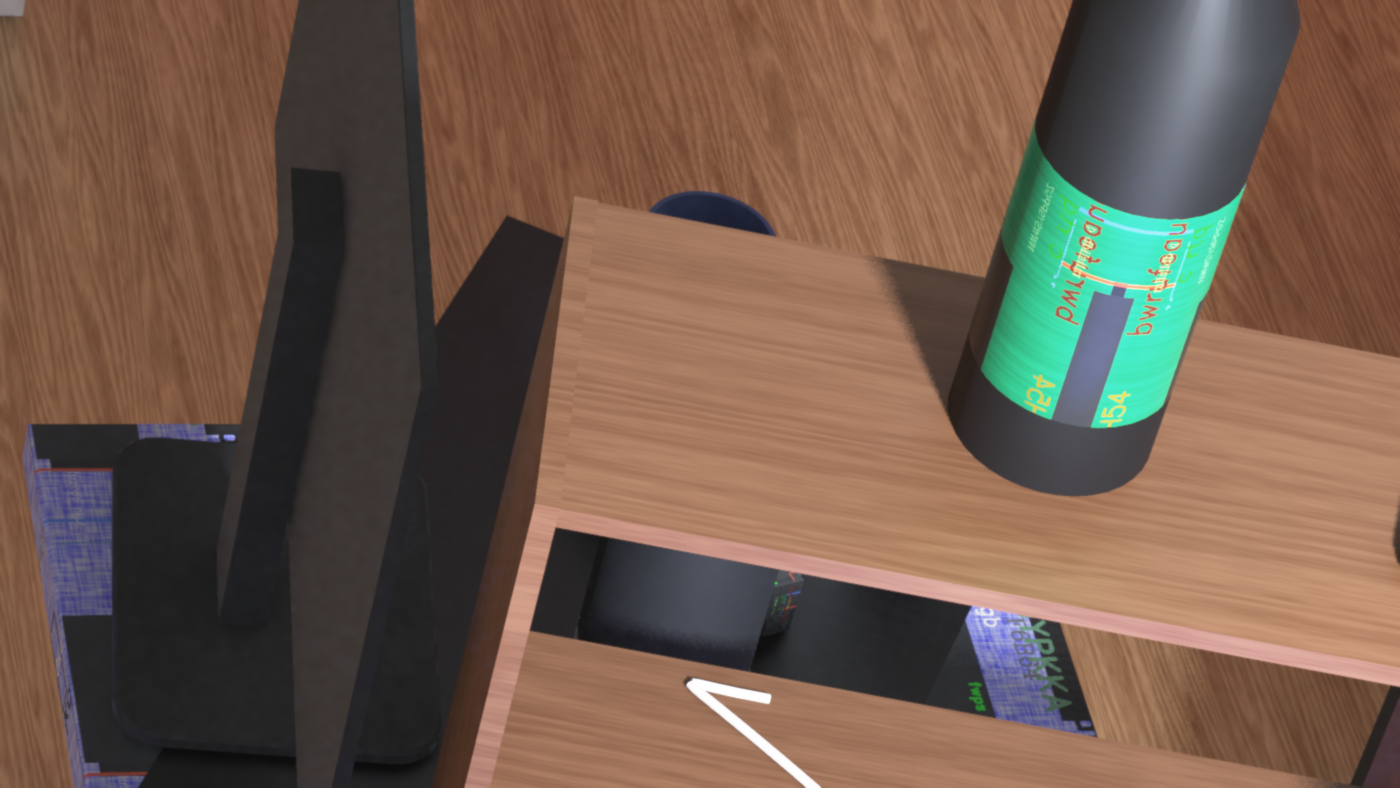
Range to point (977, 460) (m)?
2.26
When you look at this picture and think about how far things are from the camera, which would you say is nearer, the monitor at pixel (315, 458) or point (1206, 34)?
point (1206, 34)
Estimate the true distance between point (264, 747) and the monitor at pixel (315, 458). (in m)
0.17
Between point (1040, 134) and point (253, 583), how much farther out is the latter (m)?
0.65
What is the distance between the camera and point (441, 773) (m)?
2.51
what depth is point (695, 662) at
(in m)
2.51
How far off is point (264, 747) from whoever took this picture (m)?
2.78
